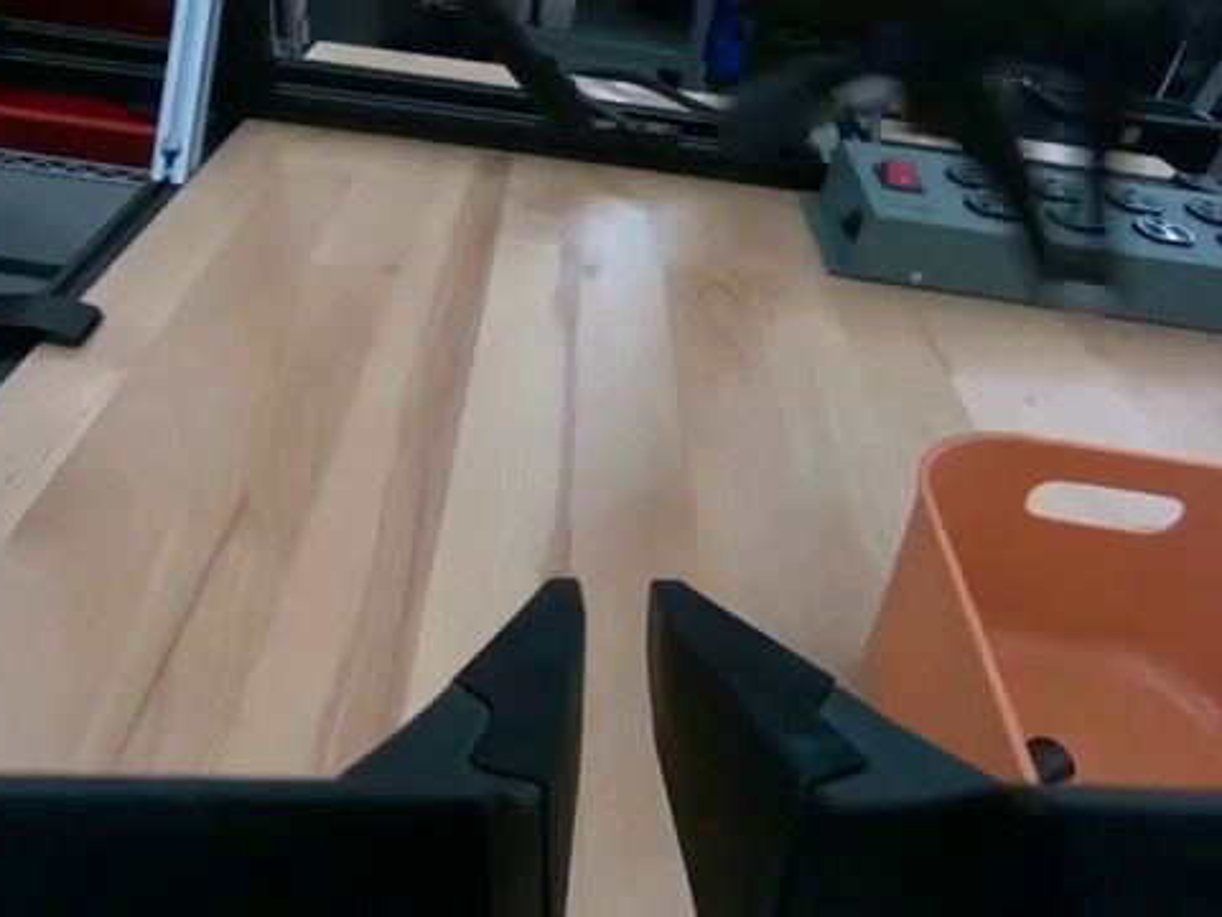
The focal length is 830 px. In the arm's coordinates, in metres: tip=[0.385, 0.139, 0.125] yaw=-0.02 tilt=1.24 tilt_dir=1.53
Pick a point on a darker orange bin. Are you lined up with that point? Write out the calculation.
Darker orange bin: pixel (1111, 612)
Spot straight below the gripper: below the image
Offset right in the image ≈ 0.177 m
Offset up in the image ≈ 0.098 m
Image right, in the arm's axes = (cos(yaw), sin(yaw)) = (cos(-0.02), sin(-0.02)) = (1.000, -0.020)
Image up, in the arm's axes = (-sin(yaw), cos(yaw)) = (0.020, 1.000)
Move = offset right · image right + offset up · image up = 0.177 · (1.000, -0.020) + 0.098 · (0.020, 1.000) = (0.179, 0.094) m
Goal = tip + move = (0.385, 0.139) + (0.179, 0.094) = (0.564, 0.233) m
Length of the move = √(0.179² + 0.094²) = 0.202 m
Lined up (within 0.02 m)? 0.202 ≥ 0.02, so no
